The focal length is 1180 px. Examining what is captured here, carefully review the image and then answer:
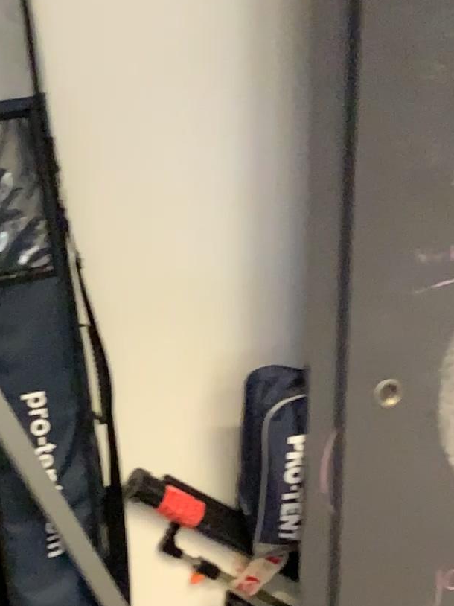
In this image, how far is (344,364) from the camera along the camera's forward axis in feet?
6.07

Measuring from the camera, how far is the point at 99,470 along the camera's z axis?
1.99 m

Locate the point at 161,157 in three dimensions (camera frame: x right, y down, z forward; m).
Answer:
(-0.11, -0.24, 1.99)

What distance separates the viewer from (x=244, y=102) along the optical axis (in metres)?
2.02

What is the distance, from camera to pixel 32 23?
1.84 metres

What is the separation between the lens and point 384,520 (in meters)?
1.93

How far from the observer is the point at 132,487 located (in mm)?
2078

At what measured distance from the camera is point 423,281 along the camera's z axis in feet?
6.11

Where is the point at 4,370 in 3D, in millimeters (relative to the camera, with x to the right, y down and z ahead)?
(-329, 99, 1742)

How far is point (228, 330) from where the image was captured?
6.87 feet

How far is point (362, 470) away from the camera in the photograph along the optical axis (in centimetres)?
190

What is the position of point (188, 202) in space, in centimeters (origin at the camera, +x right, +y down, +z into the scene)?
(-7, -17, 202)
